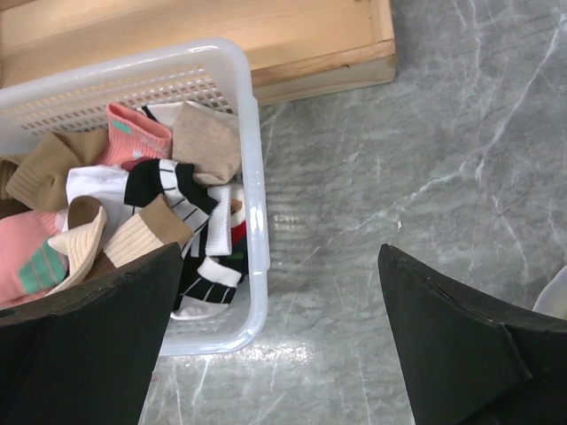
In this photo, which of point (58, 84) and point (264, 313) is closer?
point (264, 313)

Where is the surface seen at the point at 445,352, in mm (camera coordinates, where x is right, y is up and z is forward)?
(39, -36, 87)

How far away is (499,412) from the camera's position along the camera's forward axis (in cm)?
6.9

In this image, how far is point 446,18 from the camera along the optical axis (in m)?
0.355

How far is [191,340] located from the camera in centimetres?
27.9

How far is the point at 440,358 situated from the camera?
0.090 metres

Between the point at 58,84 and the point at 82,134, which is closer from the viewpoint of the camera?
the point at 58,84

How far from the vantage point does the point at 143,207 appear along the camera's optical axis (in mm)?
332

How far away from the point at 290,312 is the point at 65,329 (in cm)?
30.4

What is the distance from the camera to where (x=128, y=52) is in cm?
44.7

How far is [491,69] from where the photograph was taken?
339mm

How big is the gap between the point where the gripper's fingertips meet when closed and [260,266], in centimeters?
12.1

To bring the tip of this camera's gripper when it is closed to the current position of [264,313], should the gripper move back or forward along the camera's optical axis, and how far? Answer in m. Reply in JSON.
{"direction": "forward", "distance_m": 0.119}

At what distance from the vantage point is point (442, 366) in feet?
0.291

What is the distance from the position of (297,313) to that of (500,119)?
0.914 feet

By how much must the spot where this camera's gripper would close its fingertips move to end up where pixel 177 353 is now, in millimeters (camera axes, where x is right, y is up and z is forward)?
(-85, -96, 129)

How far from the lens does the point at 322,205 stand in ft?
1.196

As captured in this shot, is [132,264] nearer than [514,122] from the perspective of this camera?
Yes

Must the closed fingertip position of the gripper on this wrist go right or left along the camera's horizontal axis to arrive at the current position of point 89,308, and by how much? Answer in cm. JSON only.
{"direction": "left", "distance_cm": 4.4}

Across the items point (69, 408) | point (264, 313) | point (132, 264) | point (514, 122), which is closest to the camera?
point (69, 408)

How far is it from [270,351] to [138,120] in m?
0.282

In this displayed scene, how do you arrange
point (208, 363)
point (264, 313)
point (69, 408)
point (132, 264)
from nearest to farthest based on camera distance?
point (69, 408)
point (132, 264)
point (264, 313)
point (208, 363)

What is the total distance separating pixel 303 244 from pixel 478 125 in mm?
210

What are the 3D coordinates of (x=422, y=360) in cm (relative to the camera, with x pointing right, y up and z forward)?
(3.9, -4.5, 10.3)

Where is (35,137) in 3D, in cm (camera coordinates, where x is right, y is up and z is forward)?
(-30.5, 8.8, 41.4)

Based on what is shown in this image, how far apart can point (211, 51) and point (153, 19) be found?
8.29 inches

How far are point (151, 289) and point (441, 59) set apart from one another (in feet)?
1.169
